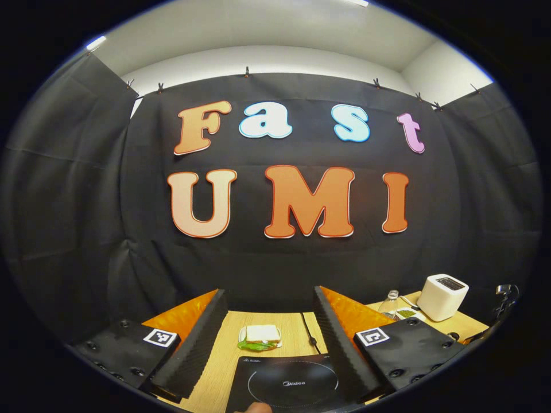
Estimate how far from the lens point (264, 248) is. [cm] 68.8 cm
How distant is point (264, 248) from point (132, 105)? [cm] 126.6 cm
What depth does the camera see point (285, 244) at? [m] 0.684 m
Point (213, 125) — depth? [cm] 74.6 cm
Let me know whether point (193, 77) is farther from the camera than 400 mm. yes
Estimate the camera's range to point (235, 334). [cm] 47.1 cm
